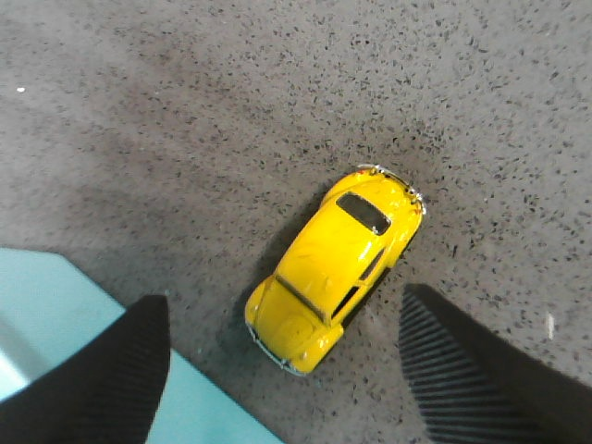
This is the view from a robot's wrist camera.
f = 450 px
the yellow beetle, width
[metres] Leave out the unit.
0.042
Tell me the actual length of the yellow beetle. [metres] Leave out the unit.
0.107
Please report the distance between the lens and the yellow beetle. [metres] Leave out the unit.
0.203
